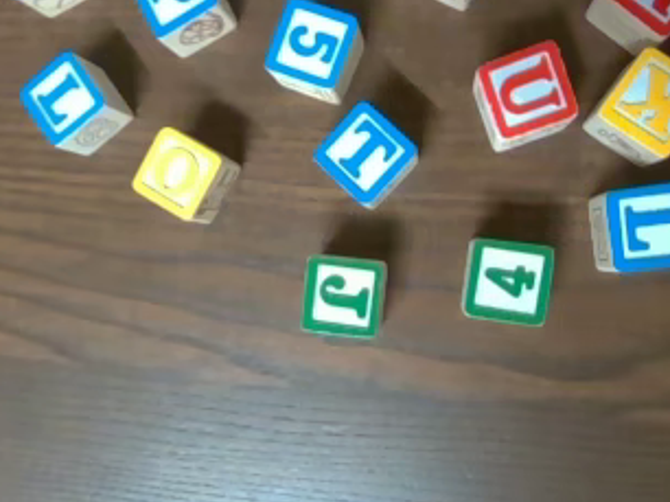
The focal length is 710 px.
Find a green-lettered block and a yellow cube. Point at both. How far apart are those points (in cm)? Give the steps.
Green-lettered block: at (506, 297), depth: about 27.0 cm
Yellow cube: at (647, 115), depth: about 25.8 cm
Offset in the image plane: about 8.2 cm
Depth offset = 27.0 - 25.8 = 1.2 cm
Distance = sqrt(offset in the image plane^2 + depth offset^2) = sqrt(8.2^2 + 1.2^2) = 8.3 cm
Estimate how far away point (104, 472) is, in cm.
33.7
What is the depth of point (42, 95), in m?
0.301
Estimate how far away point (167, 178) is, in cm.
29.3
